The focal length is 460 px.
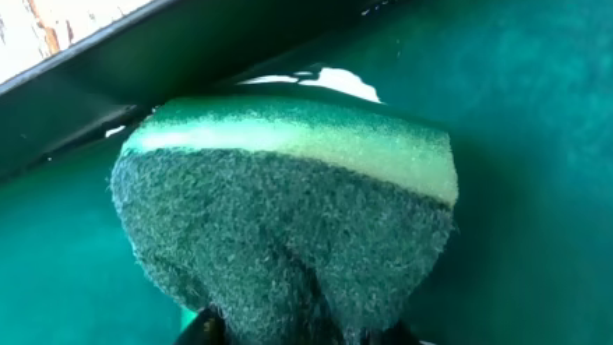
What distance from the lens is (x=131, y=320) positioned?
11.1cm

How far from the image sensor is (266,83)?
0.094 meters

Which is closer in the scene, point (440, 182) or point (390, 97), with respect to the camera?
point (440, 182)

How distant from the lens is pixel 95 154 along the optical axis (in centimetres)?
10.2

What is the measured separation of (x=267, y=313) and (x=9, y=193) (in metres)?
0.074

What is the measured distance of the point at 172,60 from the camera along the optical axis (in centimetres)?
7.7

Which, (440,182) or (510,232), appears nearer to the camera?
(440,182)

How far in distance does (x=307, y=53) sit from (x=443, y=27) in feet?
0.088

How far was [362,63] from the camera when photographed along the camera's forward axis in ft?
0.298

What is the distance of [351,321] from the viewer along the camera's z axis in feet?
0.253

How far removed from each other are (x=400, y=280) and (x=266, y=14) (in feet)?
0.159

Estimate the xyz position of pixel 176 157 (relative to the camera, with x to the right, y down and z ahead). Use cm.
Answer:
(-2.0, -0.2, 6.8)

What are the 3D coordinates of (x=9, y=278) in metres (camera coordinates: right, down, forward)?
(-0.075, 0.027, 0.113)

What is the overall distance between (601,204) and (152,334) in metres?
0.104

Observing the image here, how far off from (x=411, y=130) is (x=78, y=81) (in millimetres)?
55

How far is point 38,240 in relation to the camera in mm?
109

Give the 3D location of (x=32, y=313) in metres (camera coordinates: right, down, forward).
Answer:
(-0.070, 0.036, 0.114)

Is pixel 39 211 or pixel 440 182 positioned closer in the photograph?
pixel 440 182

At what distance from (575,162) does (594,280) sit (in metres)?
0.026

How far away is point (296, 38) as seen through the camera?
0.088 meters

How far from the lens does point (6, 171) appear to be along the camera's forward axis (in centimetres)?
10.0
